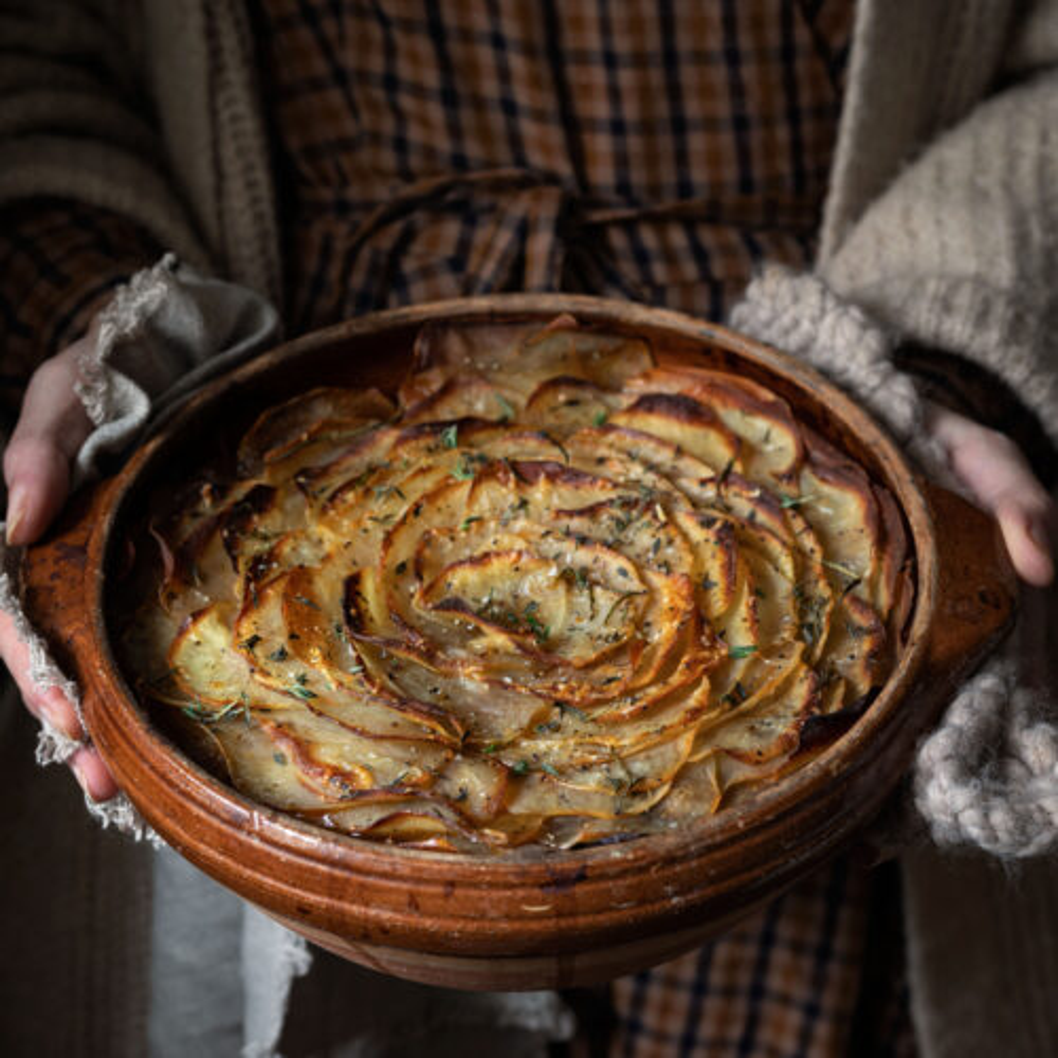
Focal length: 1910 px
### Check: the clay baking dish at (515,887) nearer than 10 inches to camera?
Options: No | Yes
No

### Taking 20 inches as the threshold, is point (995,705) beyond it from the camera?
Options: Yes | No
Yes

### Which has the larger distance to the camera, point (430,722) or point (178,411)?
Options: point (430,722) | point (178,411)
point (178,411)

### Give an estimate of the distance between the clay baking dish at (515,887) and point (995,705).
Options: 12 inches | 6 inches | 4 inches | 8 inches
8 inches

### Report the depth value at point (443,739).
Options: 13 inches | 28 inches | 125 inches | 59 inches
28 inches

